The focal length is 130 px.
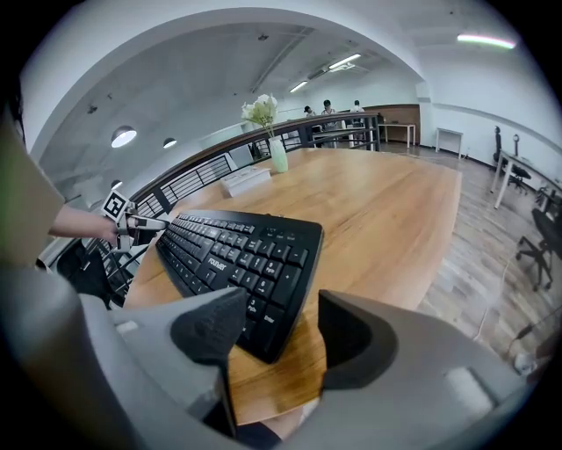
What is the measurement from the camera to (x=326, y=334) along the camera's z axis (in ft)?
0.248

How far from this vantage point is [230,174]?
2.044 ft

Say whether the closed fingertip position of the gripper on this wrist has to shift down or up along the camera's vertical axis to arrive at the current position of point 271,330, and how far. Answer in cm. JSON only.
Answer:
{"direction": "down", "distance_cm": 3.3}

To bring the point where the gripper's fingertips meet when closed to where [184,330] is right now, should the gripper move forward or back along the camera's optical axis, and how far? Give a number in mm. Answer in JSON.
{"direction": "back", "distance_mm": 68}

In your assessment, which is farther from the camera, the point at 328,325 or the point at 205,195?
the point at 205,195

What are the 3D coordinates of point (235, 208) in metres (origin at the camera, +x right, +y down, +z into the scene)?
(-0.130, -0.044, 0.357)

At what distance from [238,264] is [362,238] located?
0.167m

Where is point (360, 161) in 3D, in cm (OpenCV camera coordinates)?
(28.7, -23.2, 41.7)

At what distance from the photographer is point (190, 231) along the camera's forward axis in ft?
0.817

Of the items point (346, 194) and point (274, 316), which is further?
point (346, 194)

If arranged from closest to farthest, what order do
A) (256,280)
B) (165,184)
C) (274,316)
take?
(274,316) → (256,280) → (165,184)

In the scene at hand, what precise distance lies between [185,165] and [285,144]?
3944mm

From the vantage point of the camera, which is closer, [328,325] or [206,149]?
[328,325]

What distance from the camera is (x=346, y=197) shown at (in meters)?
0.257

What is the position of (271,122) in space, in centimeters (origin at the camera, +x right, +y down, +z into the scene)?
(-4.0, -38.8, 43.1)

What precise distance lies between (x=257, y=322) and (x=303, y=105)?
7294 millimetres

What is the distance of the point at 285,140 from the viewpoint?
12.670 feet

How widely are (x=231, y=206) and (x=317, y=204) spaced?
252mm

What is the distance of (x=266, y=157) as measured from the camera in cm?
102.8

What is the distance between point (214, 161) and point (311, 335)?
20.440 ft

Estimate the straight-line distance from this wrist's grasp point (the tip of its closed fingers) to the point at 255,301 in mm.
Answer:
25

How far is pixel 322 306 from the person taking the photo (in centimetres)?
8.3

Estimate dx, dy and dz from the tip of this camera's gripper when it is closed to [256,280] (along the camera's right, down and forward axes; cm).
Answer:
(-1.8, 0.3, 1.8)

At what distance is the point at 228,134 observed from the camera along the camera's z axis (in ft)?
15.593

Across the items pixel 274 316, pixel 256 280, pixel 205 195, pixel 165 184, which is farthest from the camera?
pixel 165 184

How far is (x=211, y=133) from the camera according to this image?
4338 millimetres

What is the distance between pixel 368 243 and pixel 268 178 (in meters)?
0.424
